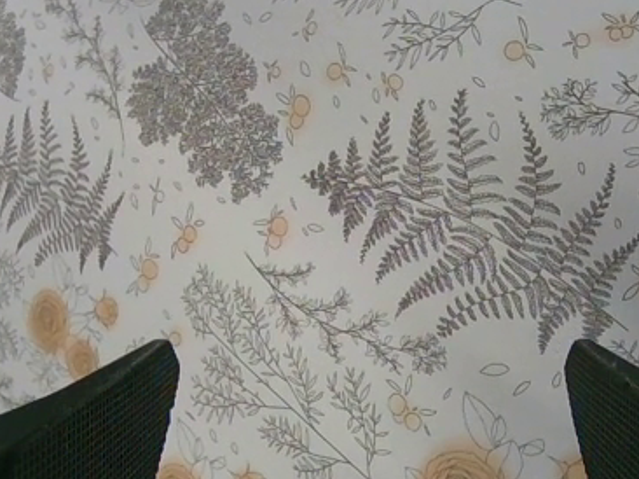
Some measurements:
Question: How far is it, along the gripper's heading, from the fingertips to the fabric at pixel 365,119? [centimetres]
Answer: 17.4

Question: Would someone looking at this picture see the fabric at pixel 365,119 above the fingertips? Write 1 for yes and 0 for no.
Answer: 1

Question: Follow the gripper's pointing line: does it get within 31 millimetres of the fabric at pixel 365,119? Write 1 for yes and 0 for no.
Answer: 0

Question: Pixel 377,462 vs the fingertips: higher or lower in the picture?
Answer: lower

